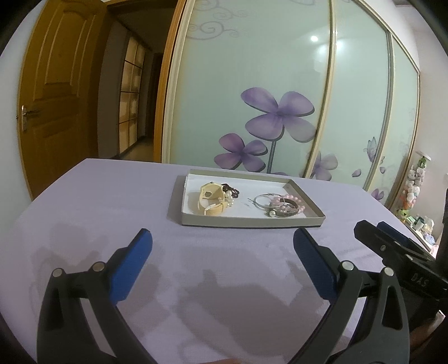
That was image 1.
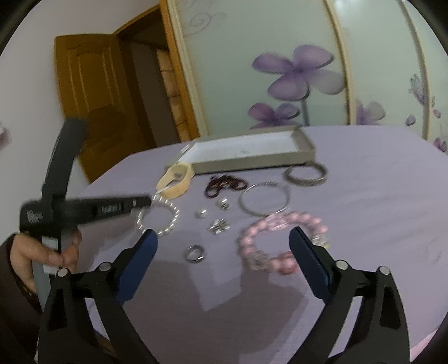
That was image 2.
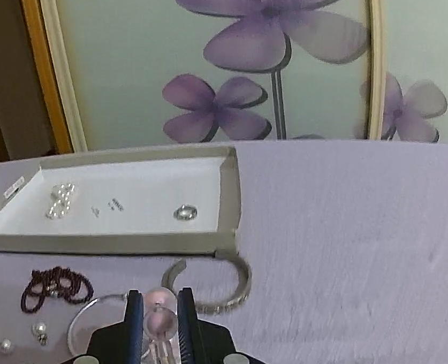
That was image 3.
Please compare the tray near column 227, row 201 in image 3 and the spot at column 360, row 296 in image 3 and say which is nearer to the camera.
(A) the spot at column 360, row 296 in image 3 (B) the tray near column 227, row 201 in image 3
(A)
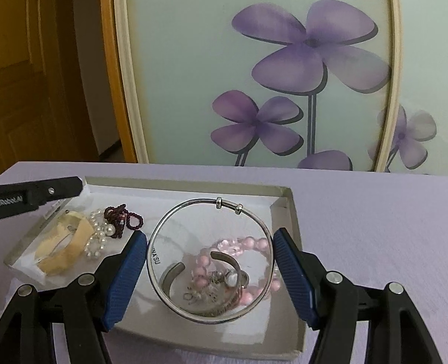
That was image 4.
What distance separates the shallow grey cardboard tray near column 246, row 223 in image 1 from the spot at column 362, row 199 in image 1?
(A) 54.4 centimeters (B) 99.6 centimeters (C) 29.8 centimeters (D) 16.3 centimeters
(A)
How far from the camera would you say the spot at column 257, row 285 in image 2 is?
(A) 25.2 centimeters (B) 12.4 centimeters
(B)
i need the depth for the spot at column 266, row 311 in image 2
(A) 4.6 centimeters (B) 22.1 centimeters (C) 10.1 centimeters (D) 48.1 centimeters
(C)
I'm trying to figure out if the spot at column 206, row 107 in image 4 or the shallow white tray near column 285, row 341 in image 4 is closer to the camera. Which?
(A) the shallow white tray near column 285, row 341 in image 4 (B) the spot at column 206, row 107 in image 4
(A)
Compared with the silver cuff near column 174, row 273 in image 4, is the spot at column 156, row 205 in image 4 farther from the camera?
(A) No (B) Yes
(B)
